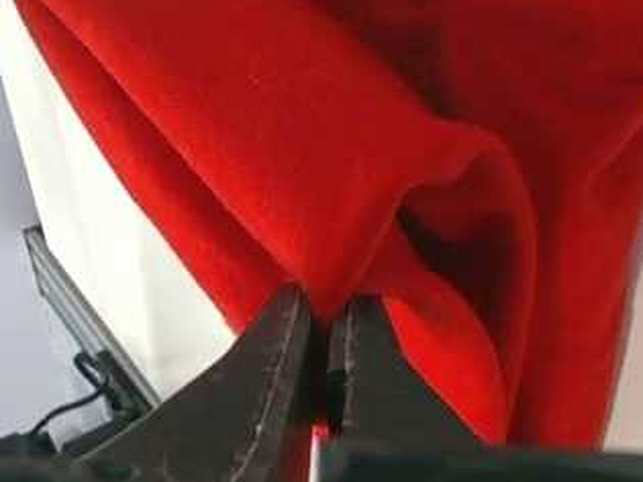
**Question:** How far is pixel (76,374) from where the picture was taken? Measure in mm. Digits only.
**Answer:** 844

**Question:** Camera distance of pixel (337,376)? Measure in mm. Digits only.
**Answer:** 103

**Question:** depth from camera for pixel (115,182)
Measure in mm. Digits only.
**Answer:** 550

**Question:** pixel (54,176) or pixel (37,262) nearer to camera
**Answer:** pixel (54,176)

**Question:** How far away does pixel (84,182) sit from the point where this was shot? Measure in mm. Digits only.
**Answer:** 620

